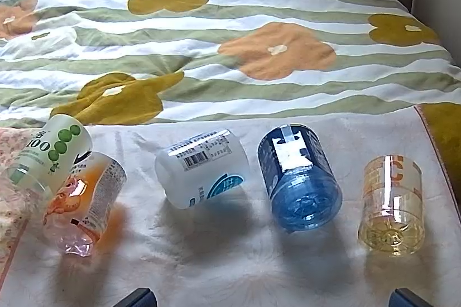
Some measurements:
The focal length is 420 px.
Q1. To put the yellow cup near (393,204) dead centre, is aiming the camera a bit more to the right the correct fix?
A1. yes

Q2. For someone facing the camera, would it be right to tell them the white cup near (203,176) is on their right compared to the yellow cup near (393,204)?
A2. yes

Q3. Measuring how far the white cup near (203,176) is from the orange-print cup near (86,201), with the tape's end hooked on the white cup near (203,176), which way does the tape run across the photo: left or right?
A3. left

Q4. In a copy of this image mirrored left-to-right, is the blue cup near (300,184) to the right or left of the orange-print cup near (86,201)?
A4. left

